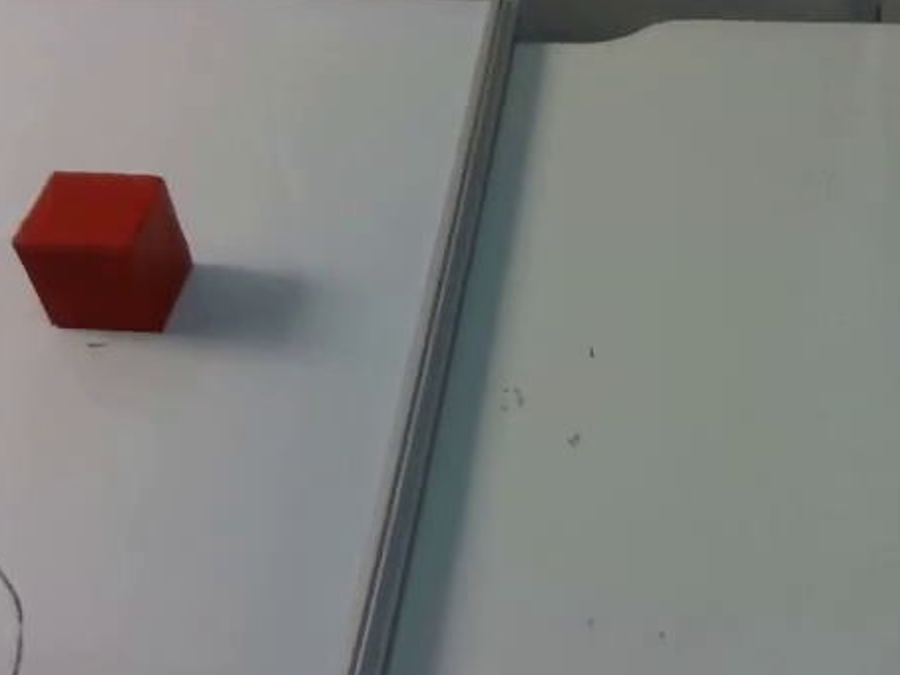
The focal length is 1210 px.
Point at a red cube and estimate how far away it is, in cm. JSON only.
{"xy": [100, 251], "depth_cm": 51.1}
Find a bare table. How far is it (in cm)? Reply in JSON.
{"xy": [887, 478], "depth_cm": 50.1}
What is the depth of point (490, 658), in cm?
44.9
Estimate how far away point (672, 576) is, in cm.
47.2
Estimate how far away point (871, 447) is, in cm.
51.2
